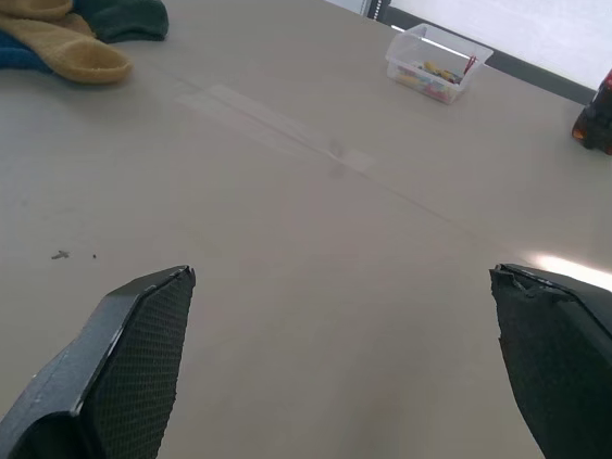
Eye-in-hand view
Operator: Are the camera and the spot at pixel [420, 220] separated by more than 60 centimetres? True or false?
Robot: false
Operator: Between the spot at pixel [213, 116] and the spot at pixel [154, 347], what's closest to the camera?
Robot: the spot at pixel [154, 347]
Operator: How far is the spot at pixel [420, 220] from the spot at pixel [144, 429] in centimeters? No need to be exact. Spell it out.
Robot: thirty centimetres
Operator: The spot at pixel [466, 211] — depth in centimeters? No need to be exact. Spell it out.
Robot: thirty-six centimetres
